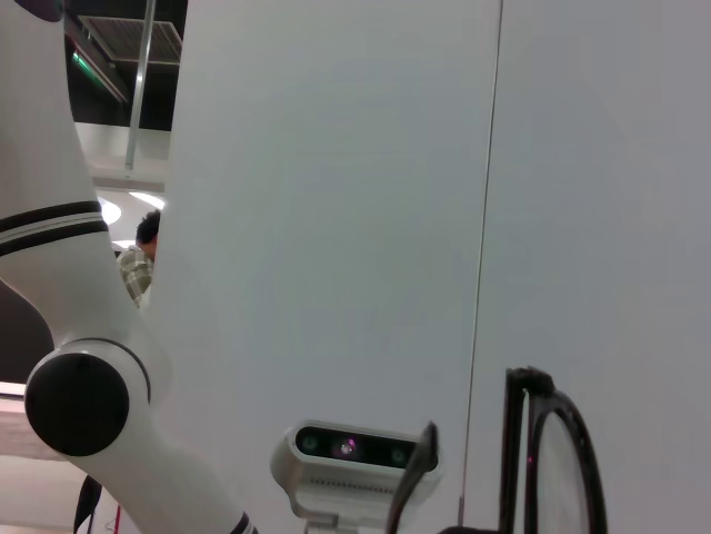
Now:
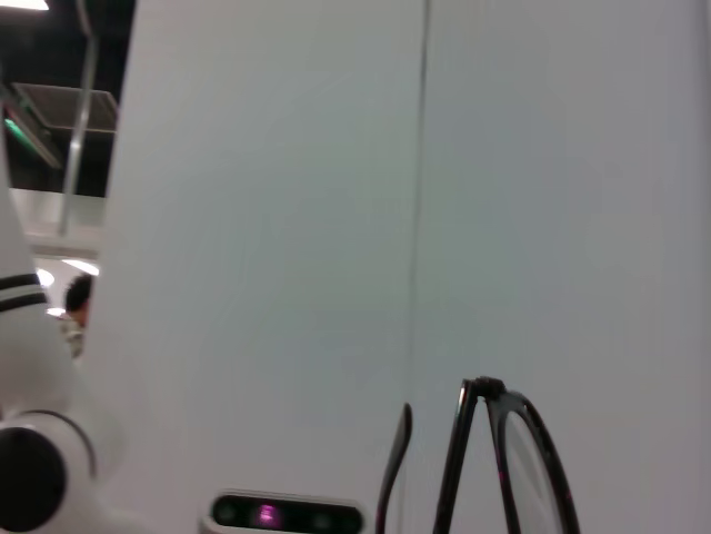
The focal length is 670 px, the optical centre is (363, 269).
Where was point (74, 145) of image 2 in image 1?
[140, 78]
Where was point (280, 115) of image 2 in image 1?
[345, 37]
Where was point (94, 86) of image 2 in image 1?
[157, 16]
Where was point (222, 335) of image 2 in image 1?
[286, 268]
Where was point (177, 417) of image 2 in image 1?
[242, 348]
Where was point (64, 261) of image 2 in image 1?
[132, 194]
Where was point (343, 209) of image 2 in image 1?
[411, 139]
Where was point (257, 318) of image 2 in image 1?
[321, 251]
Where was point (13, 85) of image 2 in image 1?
[79, 17]
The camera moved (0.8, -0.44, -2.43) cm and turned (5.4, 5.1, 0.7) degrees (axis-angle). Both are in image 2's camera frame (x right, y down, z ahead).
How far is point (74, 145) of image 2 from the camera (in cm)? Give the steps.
Match in image 1: (140, 78)
Lens distortion: small
Corrected for the turn = (140, 78) rotated by (-5.4, -5.1, -0.7) degrees = (75, 143)
Parallax in y = 143 - 145 = -2 px, too small to triangulate
Depth ≈ 392.7 cm
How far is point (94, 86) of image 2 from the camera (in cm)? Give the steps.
Match in image 1: (157, 16)
Lens distortion: small
Corrected for the turn = (157, 16) rotated by (-5.4, -5.1, -0.7) degrees = (94, 82)
Parallax in y = 82 - 86 = -4 px, too small to triangulate
Depth ≈ 379.9 cm
